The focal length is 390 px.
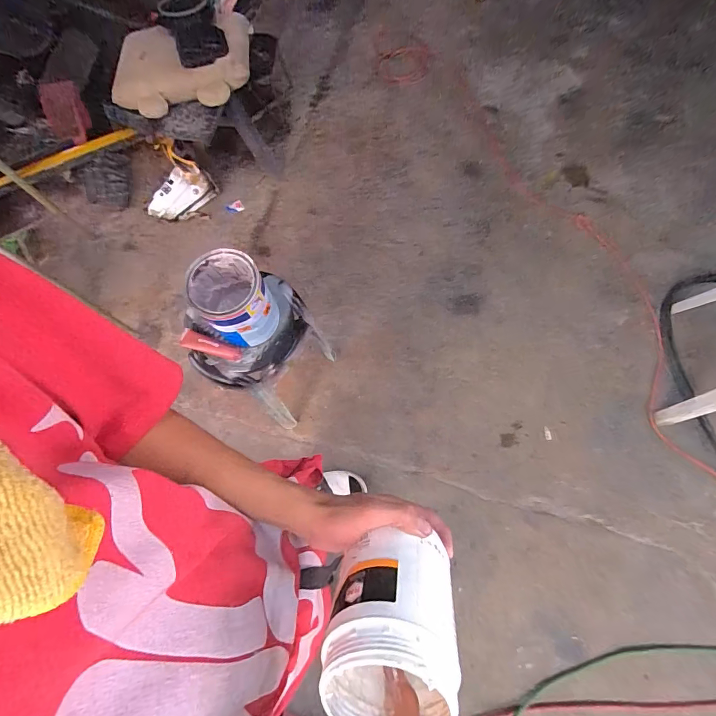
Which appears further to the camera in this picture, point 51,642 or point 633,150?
point 633,150

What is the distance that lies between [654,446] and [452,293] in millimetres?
851

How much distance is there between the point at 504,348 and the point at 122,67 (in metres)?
1.537

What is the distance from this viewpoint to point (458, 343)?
1.412 meters

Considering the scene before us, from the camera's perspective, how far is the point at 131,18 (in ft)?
6.471

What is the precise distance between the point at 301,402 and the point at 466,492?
625 millimetres

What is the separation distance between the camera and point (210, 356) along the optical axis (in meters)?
0.964

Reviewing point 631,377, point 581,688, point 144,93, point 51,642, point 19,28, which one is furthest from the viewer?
point 19,28

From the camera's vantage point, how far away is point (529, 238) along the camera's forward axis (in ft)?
5.059

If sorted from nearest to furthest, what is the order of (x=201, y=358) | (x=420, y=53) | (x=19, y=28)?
(x=201, y=358)
(x=19, y=28)
(x=420, y=53)

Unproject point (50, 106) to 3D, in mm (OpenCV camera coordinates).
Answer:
(-1358, -1107, 1698)

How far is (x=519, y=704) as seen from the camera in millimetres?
1064

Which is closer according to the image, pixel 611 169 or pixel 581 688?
pixel 581 688

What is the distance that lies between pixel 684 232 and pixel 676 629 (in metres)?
1.427

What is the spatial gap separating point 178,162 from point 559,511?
1809mm

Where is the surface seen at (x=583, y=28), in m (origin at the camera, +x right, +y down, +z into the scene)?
(1.131, -1.650, 1.928)

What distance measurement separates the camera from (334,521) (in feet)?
1.162

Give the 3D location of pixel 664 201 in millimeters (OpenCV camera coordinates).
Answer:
(1281, -653, 1607)

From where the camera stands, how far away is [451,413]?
1.346 m

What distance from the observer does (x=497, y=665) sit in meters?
1.112

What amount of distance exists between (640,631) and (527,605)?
0.309 m

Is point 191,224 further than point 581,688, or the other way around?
point 191,224

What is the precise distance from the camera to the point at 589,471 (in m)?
1.256
